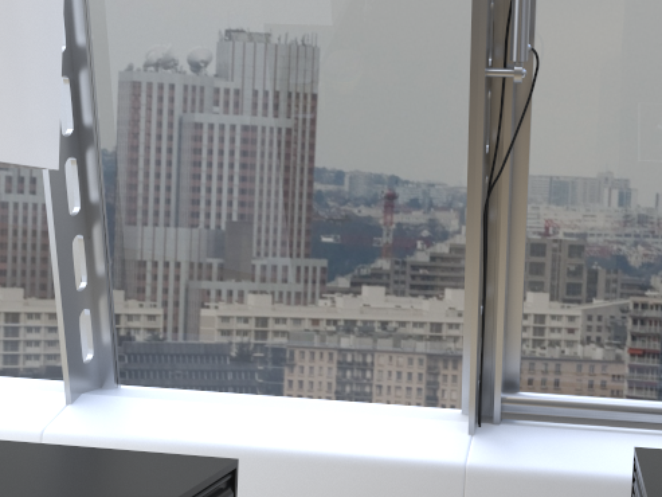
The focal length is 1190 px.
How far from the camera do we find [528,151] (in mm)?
4179

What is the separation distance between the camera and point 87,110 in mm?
4494

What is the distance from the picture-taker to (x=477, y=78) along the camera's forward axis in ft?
13.6

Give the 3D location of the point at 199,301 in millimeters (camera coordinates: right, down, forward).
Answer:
(-508, 208, 4652)

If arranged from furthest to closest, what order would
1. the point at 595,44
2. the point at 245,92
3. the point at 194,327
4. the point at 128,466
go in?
the point at 194,327 → the point at 245,92 → the point at 595,44 → the point at 128,466

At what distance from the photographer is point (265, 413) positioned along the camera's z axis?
14.6 feet

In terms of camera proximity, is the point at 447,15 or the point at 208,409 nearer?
the point at 447,15

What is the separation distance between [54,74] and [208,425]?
182cm

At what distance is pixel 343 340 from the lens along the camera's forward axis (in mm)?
4568

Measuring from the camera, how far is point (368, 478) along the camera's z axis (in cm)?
409

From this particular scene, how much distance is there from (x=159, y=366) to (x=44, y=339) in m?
0.48

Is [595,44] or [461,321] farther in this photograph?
[461,321]

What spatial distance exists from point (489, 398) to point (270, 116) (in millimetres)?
1332

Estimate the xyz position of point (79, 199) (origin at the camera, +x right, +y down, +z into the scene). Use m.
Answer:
(-0.94, -0.18, 4.55)

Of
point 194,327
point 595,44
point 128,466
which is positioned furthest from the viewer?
point 194,327

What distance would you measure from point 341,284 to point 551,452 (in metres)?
1.01

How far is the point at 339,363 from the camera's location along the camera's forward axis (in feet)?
15.1

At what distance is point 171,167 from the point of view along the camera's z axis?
4513 millimetres

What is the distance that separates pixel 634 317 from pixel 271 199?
4.61 feet

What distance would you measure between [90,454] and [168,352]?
194cm

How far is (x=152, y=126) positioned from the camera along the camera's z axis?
4485mm

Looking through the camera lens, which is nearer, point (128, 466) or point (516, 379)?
point (128, 466)

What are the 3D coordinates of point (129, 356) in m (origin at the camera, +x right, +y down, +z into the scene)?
(-0.80, 0.43, 4.79)
